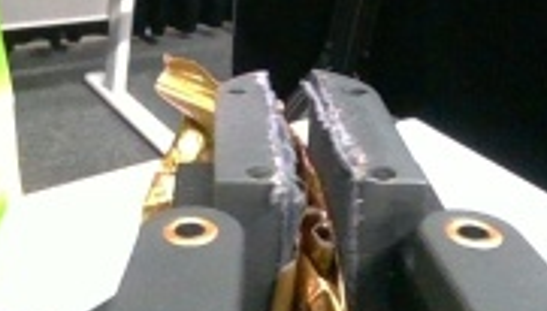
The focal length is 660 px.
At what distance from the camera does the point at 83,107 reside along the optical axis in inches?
71.00

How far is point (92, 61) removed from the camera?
6.704 ft

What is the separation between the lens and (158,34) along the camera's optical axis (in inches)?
90.14

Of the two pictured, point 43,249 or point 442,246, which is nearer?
point 442,246

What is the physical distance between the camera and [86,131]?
5.613 feet

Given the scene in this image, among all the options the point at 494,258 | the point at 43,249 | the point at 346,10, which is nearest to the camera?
the point at 494,258

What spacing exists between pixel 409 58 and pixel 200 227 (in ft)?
5.05

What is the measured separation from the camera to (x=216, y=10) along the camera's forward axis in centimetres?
239.4

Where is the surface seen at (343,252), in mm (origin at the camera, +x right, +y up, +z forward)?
(9, -12, 85)

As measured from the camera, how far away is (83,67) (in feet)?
6.54

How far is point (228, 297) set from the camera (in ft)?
0.20

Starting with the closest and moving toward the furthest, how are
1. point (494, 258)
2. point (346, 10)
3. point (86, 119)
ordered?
1. point (494, 258)
2. point (346, 10)
3. point (86, 119)

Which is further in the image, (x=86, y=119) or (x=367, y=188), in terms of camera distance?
(x=86, y=119)

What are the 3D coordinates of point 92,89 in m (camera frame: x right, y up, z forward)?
(-0.536, 0.196, 1.898)

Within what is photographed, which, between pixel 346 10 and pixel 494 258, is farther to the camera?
pixel 346 10

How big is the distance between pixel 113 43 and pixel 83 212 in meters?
1.45

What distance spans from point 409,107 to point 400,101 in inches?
1.13

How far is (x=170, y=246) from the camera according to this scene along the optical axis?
0.07 metres

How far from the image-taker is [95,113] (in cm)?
179.6

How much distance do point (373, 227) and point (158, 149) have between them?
162.4 centimetres

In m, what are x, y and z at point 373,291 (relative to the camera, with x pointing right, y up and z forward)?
(0.012, -0.017, 0.084)

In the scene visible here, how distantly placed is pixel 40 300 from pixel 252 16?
122.5cm
